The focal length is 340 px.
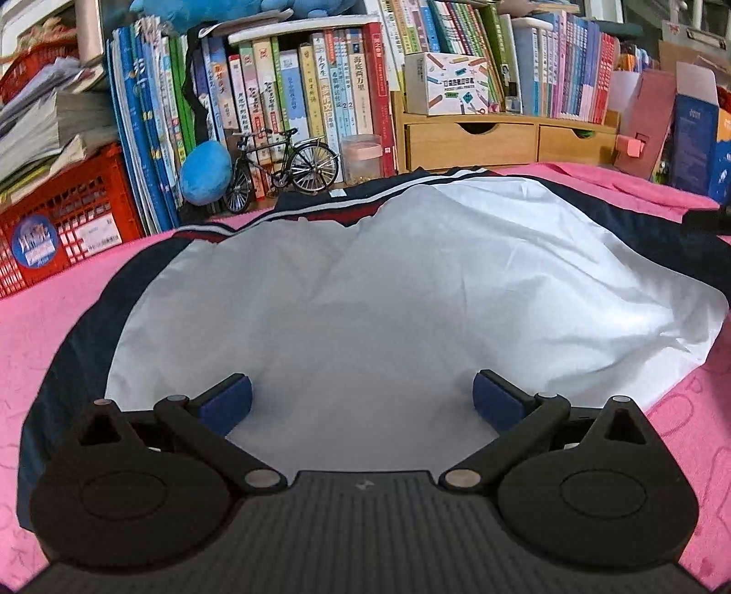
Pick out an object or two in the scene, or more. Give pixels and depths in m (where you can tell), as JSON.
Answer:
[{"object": "jacket", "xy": [366, 297]}, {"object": "pink blanket", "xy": [55, 320]}, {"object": "books", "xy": [311, 87], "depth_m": 0.396}, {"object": "small jar", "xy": [361, 158], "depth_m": 0.423}, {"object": "toy bicycle", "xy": [286, 167], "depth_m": 0.408}]

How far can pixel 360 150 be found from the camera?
419 mm

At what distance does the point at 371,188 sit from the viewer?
1.089 ft

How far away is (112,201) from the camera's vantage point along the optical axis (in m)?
0.326

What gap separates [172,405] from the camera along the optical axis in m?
0.084

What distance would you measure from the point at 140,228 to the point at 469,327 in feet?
1.327

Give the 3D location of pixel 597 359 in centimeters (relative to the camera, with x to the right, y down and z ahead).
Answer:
(12.2, 3.3, 14.7)

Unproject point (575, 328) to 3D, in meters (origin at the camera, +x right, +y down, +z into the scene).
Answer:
(0.118, 0.018, 0.165)

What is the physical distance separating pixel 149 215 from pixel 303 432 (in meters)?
0.375

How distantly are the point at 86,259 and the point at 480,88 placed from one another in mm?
605

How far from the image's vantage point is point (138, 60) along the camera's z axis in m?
0.261

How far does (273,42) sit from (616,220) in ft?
1.453

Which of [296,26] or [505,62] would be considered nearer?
[296,26]

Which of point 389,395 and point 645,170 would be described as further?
point 645,170

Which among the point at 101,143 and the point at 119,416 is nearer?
the point at 119,416

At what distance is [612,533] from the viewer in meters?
0.035

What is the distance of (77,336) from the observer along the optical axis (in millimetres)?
196

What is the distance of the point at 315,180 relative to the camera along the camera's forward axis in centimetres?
42.2
